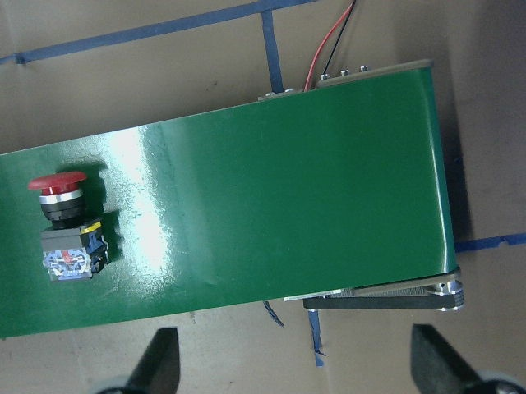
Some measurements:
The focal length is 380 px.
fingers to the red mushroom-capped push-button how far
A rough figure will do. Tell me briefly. Roughly 21 centimeters.
